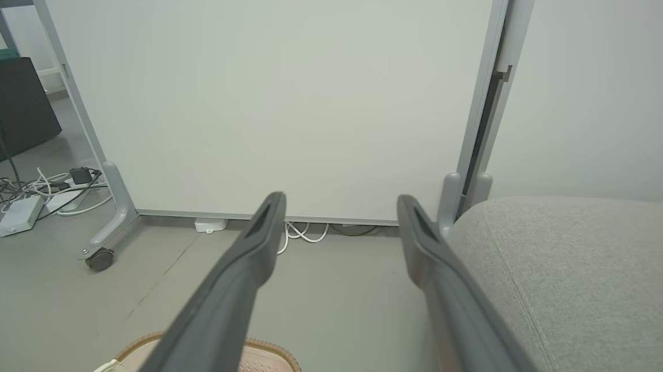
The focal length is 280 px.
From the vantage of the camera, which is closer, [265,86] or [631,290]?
[631,290]

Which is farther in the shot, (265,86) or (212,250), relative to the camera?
(212,250)

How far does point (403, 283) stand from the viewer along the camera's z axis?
716mm

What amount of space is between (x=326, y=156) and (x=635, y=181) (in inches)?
31.81

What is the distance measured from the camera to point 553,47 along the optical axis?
538 millimetres

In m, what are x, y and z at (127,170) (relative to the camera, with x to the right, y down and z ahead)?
(-0.595, -0.047, 0.821)

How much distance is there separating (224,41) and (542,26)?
66.2cm

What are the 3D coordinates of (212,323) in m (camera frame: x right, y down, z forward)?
(-0.026, 0.030, 0.062)

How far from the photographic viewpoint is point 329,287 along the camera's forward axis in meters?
0.712

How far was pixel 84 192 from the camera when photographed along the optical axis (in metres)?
1.138

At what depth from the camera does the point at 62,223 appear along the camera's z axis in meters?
0.974

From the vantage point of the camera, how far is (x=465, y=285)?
2.60 inches

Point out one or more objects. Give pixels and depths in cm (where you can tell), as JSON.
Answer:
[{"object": "power strip", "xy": [22, 211]}, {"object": "seat", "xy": [580, 280], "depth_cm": 26.5}]

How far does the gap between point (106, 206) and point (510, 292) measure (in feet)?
4.283

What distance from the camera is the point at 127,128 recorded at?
0.750 meters

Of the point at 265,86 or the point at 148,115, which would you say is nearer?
the point at 265,86

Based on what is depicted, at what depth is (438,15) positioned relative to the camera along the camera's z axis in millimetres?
542

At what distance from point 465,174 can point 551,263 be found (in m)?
0.453
